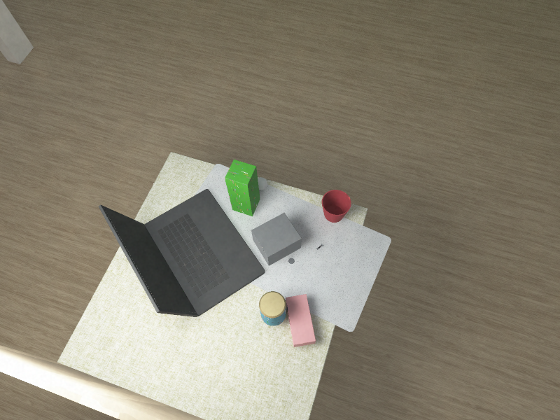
Q: what is distance of the cup at 335,205 to the camera
Answer in m. Leave out the unit.
A: 1.43
Q: what is distance of the can at 272,308 to the camera
Answer in m. Leave out the unit.
A: 1.17
Q: what is distance of the box at 243,187 to the camera
Answer in m. Leave out the unit.
A: 1.25
Q: what is distance of pixel 234,232 to the camera
Answer in m. Leave out the unit.
A: 1.38
Q: what is distance of pixel 178,275 to the camera
Answer in m. Leave out the unit.
A: 1.32
Q: what is distance of pixel 262,250 to the camera
Answer in m. Leave out the unit.
A: 1.30
